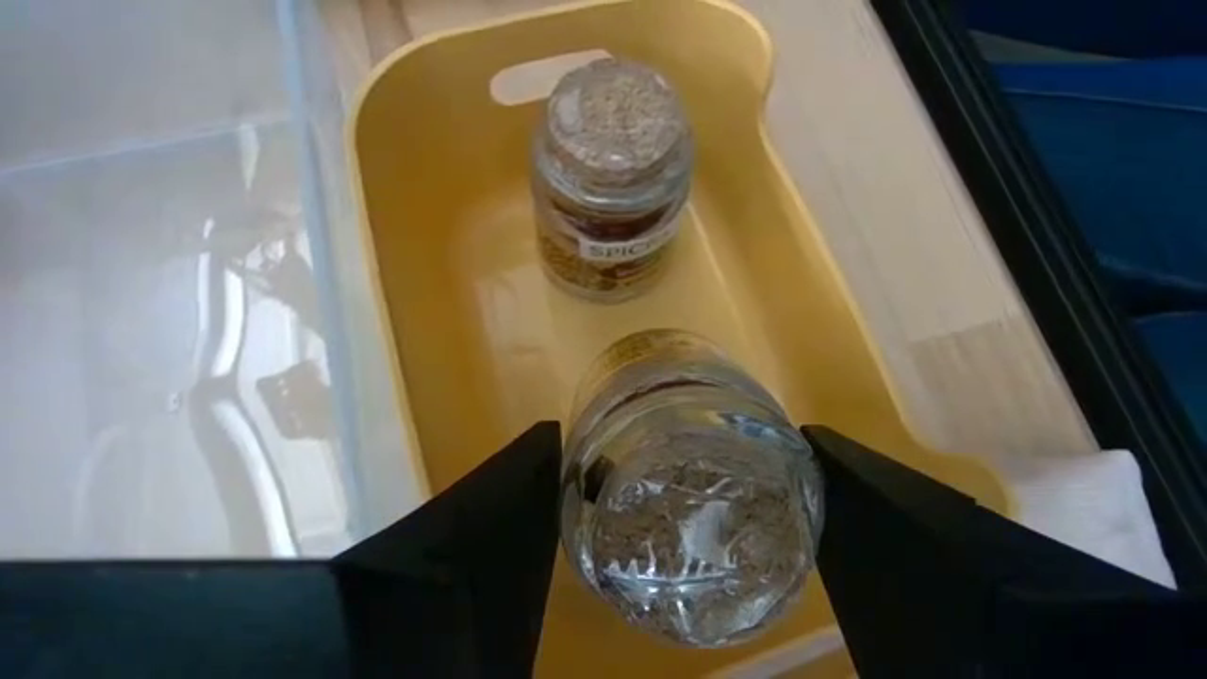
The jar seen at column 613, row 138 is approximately 3.7 cm in width.
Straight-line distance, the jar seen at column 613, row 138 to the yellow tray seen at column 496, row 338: 7.1 cm.
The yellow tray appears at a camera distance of 17.7 cm.
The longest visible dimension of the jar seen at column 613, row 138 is 6.5 cm.
